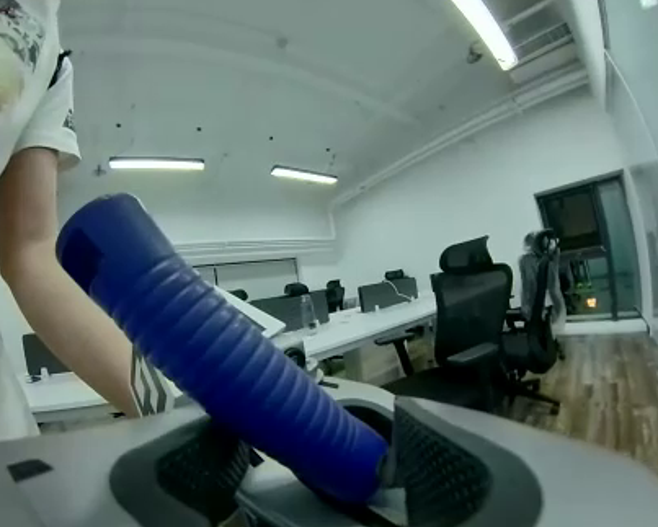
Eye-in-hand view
Check: the point at (x=425, y=175) nearer than 6 ft to camera?
A) Yes
B) No
B
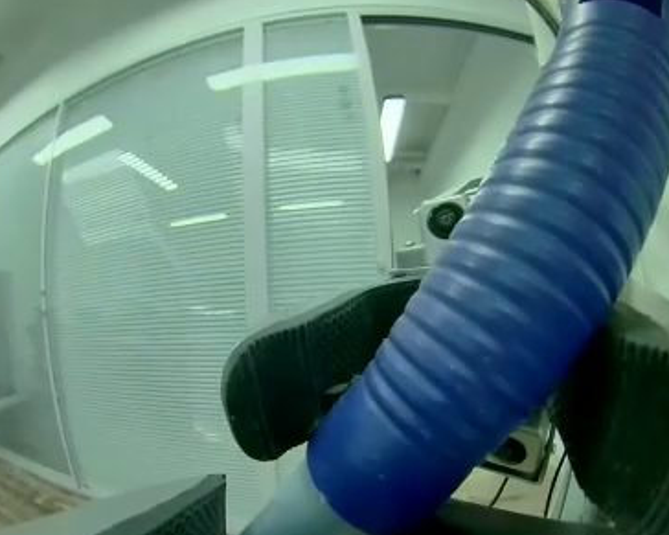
Check: the point at (x=190, y=306) nearer than 7 ft to camera?
A) No
B) Yes
B
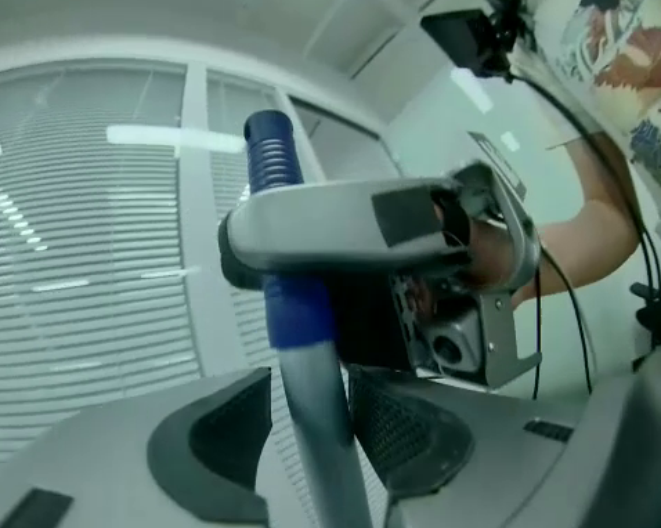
Check: the point at (x=205, y=295) nearer than 3 ft to camera?
A) Yes
B) No
A
